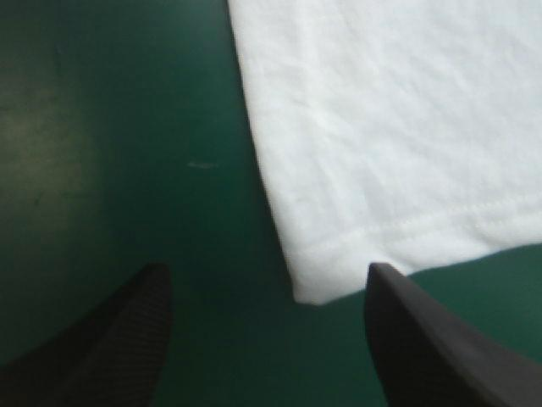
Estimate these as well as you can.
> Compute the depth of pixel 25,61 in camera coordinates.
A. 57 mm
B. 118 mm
B
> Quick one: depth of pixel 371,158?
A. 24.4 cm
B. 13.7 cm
B
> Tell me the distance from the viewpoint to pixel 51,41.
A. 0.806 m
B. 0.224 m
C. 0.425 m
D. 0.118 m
D
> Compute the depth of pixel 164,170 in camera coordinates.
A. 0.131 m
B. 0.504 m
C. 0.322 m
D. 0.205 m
A
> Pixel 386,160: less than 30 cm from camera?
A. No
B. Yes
B
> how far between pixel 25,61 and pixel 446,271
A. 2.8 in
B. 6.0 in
B
